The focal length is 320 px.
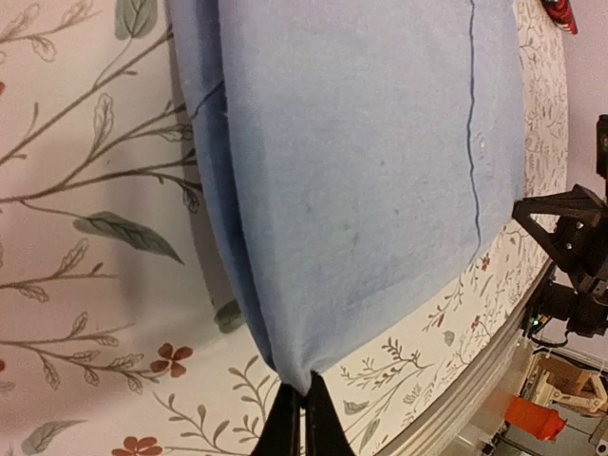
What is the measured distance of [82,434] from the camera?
0.08 m

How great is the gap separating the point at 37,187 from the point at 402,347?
0.656 ft

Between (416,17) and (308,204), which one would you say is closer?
(308,204)

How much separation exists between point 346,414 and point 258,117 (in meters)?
0.17

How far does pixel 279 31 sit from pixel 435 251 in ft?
0.46

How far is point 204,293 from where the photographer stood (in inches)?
4.05

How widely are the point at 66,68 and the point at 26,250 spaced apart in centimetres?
5.1

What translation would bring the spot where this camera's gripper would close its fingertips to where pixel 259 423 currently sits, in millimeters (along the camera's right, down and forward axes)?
(-19, 40, 35)

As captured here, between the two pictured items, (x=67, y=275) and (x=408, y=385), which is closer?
(x=67, y=275)

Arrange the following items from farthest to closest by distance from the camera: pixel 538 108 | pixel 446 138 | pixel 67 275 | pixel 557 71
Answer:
pixel 557 71 → pixel 538 108 → pixel 446 138 → pixel 67 275

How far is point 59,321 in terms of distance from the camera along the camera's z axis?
7.5 cm

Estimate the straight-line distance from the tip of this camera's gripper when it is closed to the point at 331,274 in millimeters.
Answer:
44

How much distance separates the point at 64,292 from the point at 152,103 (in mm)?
61

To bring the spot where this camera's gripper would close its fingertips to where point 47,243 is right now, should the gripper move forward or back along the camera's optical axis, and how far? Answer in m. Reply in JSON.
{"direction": "back", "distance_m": 0.023}

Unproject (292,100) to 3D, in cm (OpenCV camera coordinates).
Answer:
(-0.3, -3.9, 9.8)

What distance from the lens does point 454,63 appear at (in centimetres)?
15.8

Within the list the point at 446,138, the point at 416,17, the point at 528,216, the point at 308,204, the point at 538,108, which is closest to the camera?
the point at 308,204

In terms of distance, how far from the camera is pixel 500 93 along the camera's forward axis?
20.9cm

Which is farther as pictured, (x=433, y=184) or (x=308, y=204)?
(x=433, y=184)

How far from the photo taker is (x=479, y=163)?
0.632ft

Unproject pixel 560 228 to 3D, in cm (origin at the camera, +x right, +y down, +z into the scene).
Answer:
(23.0, 0.4, 22.5)

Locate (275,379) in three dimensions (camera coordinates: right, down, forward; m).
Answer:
(-0.011, 0.067, 0.129)

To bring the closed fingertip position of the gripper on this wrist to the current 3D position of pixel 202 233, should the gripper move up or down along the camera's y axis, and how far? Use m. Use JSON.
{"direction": "up", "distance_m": 0.049}

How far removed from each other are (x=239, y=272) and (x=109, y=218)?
4.3cm

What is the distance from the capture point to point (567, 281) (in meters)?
0.61

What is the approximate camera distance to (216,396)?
0.11m

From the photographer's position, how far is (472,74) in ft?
0.57
